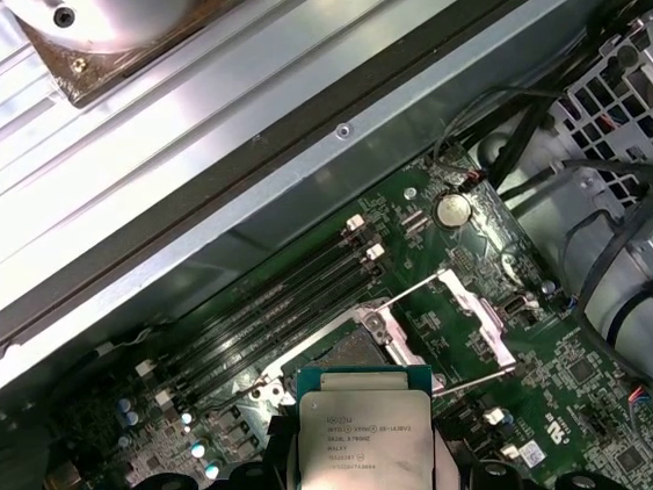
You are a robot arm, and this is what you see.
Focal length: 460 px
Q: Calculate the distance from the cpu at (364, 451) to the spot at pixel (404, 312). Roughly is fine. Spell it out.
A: fourteen centimetres
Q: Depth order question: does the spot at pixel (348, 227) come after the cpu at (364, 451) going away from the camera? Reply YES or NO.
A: YES
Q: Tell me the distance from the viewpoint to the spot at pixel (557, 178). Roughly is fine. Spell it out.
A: twenty-nine centimetres
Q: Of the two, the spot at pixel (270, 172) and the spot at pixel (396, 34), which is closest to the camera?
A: the spot at pixel (270, 172)
